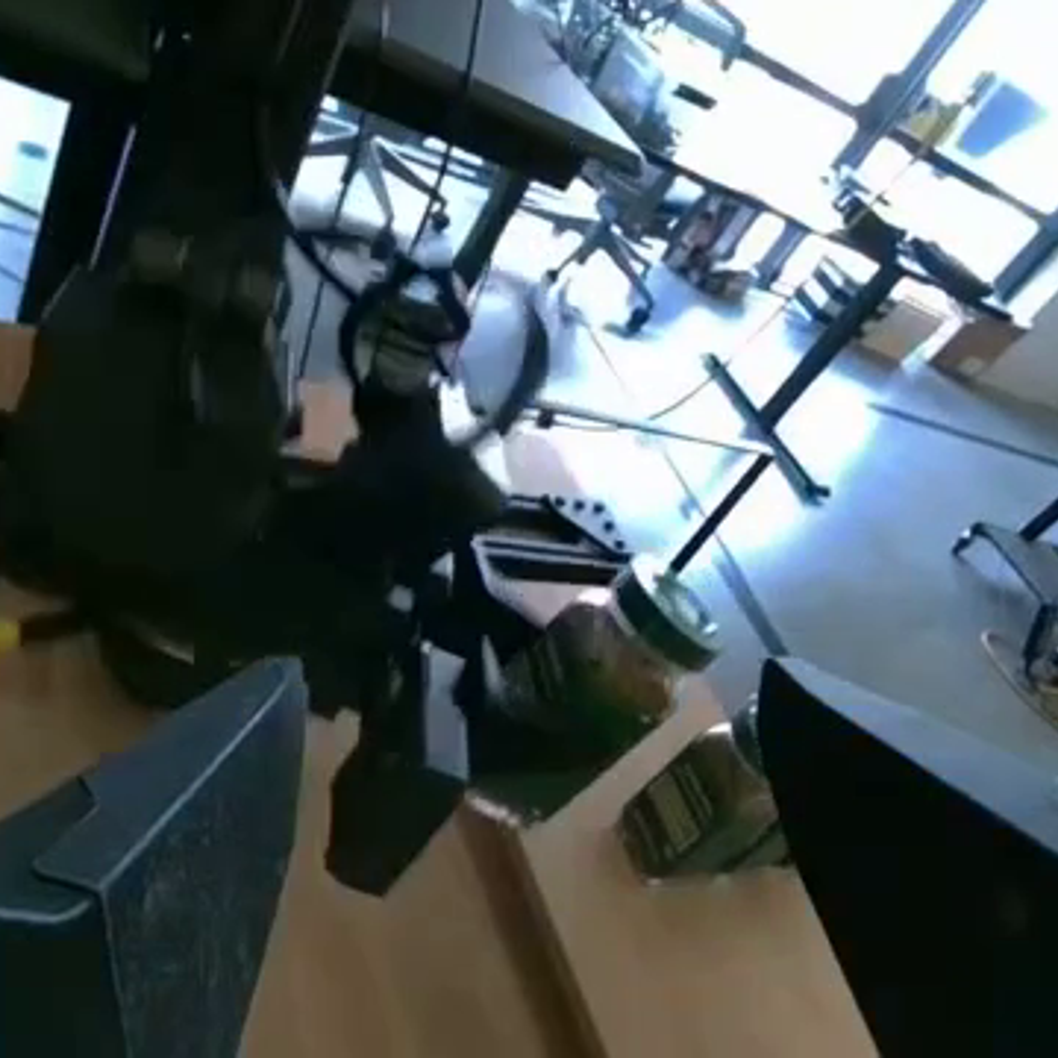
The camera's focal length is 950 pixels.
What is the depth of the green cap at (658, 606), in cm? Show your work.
Actual span ≈ 4.1 cm
Opposite edges: (624, 572), (711, 660)
Span in the image = √((711 - 624)² + (660 - 572)²) = 124 px
Distance = focal length · actual span / span in the image = 950 · 4.1 / 124 = 31.4 cm
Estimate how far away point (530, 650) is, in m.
0.349
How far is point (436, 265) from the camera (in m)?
0.313
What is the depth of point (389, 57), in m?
0.775
